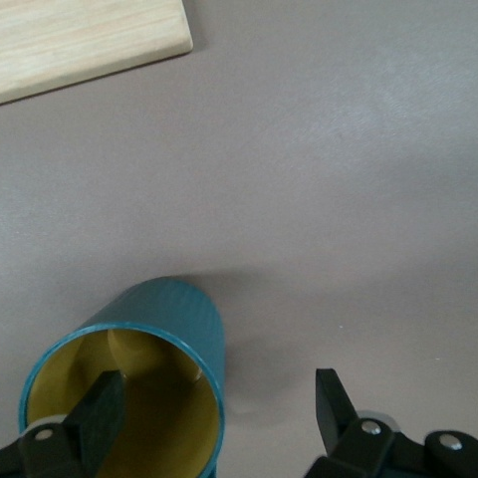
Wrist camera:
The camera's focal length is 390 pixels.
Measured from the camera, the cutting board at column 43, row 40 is 21 cm away.
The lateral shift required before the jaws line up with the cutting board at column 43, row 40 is 10 cm to the left.
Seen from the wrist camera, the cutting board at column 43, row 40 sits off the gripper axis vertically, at 16 cm up.
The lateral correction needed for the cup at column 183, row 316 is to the left.
